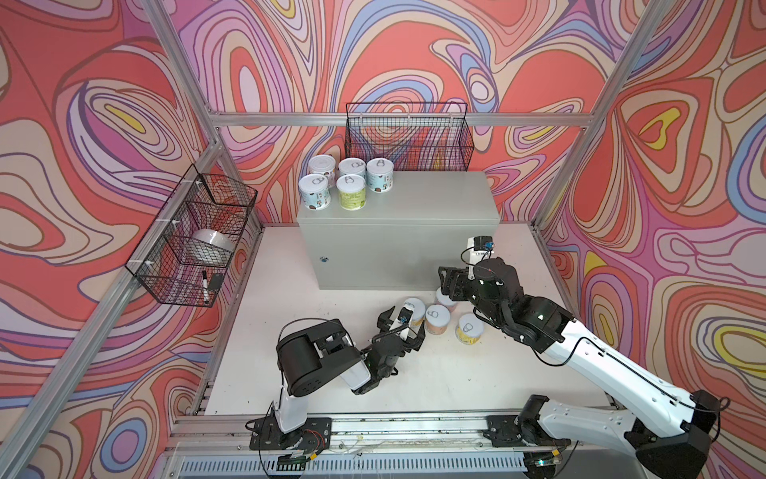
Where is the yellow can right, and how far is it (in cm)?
(469, 329), 87.9 cm
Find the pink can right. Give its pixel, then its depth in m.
(441, 298), 0.950 m
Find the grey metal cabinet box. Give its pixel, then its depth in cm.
(433, 211), 78.5 cm
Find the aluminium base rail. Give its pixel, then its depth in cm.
(249, 445), 72.6 cm
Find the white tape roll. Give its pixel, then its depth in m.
(208, 245), 0.707 m
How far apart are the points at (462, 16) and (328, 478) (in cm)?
119.5
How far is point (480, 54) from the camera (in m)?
0.823
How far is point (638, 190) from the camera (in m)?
0.778
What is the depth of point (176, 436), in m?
0.759
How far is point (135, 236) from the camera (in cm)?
65.7
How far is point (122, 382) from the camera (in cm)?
62.2
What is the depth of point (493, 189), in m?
1.160
